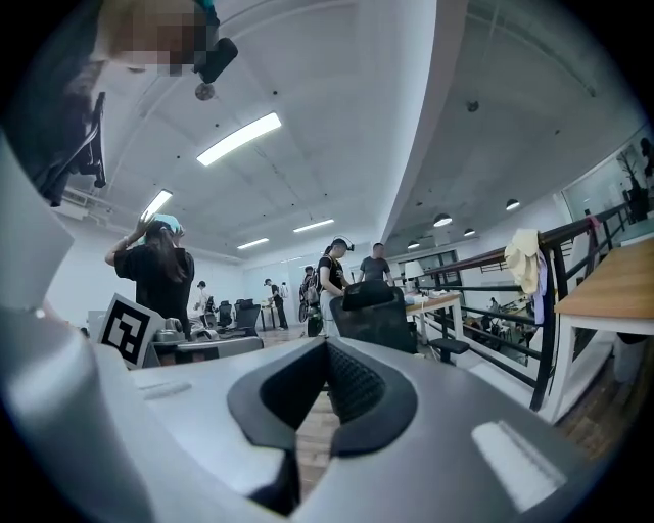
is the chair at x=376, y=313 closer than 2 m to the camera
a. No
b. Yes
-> b
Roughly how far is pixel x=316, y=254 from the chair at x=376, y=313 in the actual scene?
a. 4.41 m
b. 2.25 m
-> a
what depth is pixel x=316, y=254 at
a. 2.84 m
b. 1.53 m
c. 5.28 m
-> c
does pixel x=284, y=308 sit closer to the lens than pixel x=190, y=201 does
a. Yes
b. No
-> b
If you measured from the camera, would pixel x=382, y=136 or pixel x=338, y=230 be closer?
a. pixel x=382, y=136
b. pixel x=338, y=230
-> a
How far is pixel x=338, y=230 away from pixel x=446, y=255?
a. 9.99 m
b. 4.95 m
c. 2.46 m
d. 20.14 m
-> b
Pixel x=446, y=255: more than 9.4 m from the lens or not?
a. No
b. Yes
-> a
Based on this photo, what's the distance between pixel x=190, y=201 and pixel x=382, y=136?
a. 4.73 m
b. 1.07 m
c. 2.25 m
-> a
